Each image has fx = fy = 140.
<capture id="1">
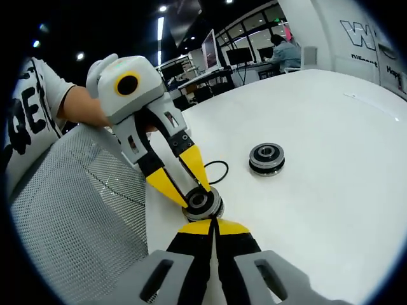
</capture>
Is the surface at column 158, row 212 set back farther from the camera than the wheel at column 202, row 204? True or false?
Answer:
true
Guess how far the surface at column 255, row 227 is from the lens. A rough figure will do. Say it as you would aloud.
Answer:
ten centimetres
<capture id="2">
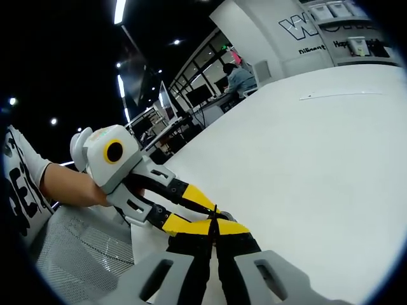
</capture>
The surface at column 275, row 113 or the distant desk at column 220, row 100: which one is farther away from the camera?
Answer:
the distant desk at column 220, row 100
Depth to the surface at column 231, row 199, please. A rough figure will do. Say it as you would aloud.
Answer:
eighteen centimetres
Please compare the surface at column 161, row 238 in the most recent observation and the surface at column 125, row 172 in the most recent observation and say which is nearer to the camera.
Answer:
the surface at column 125, row 172 in the most recent observation
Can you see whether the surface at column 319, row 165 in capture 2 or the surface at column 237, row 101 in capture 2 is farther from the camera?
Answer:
the surface at column 237, row 101 in capture 2
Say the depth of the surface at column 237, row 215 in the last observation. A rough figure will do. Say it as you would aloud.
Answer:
fifteen centimetres
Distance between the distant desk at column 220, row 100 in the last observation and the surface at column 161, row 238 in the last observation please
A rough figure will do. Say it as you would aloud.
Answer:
two hundred four centimetres
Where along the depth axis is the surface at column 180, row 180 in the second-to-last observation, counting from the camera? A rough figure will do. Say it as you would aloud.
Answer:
nineteen centimetres
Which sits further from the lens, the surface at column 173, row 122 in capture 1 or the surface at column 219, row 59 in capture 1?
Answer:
the surface at column 219, row 59 in capture 1
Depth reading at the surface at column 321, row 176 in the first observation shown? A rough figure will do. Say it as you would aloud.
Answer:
eleven centimetres
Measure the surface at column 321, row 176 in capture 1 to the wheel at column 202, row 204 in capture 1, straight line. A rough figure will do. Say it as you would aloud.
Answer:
thirteen centimetres
